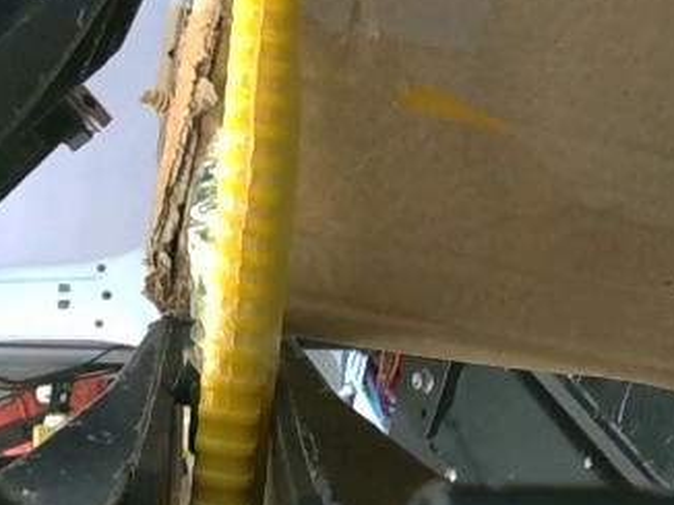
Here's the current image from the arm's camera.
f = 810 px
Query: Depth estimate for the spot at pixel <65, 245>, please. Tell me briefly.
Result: 0.797 metres from the camera.
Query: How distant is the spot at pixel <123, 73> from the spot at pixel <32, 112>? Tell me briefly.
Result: They're about 0.544 metres apart.
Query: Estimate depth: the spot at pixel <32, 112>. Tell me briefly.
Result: It's roughly 0.216 metres from the lens.
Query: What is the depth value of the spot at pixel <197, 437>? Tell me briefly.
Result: Looks like 0.099 metres.
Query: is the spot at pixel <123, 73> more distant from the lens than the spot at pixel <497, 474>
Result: Yes.
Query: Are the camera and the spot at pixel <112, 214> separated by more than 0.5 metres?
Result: Yes.
